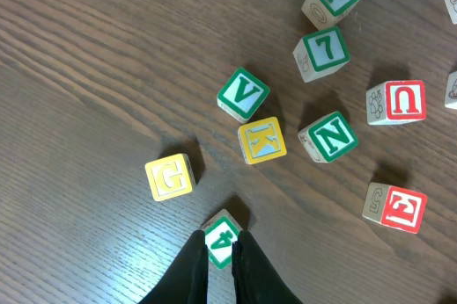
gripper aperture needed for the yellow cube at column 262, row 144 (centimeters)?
3.1cm wide.
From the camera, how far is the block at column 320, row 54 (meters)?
Somewhere near 0.216m.
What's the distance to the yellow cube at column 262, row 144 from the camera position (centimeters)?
It's about 21.4cm away.
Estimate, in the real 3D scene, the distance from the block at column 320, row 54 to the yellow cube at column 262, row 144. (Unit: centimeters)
About 8.2cm apart.
